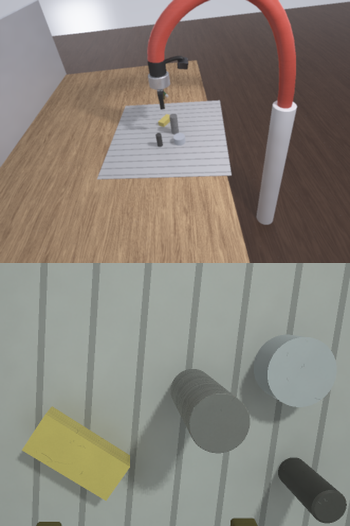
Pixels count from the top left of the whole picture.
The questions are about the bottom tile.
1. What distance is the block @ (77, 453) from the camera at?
Depth: 231 mm.
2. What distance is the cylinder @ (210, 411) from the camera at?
Depth: 175 mm.
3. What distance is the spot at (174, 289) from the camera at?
Depth: 236 mm.
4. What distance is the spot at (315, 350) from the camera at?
Depth: 229 mm.
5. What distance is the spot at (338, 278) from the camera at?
Depth: 247 mm.
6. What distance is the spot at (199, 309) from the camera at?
Depth: 241 mm.
